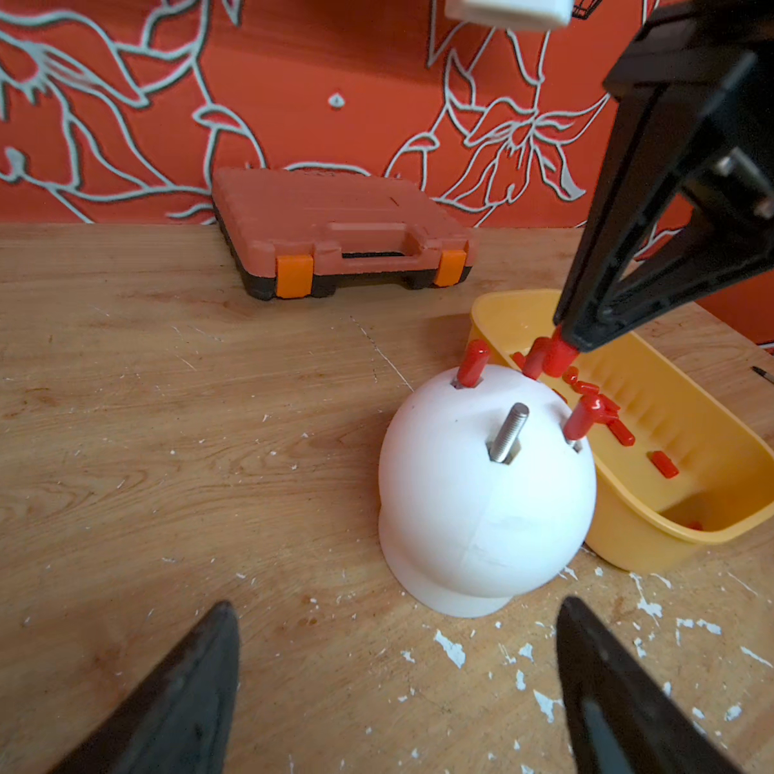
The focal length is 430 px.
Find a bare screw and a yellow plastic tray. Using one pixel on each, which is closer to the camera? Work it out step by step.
Bare screw: pixel (500, 447), depth: about 18.8 cm
Yellow plastic tray: pixel (728, 490), depth: about 33.8 cm
Comparison: 18.8 < 33.8
Closer to the camera: bare screw
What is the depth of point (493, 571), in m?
0.194
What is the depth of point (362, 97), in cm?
53.6
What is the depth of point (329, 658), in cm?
21.8
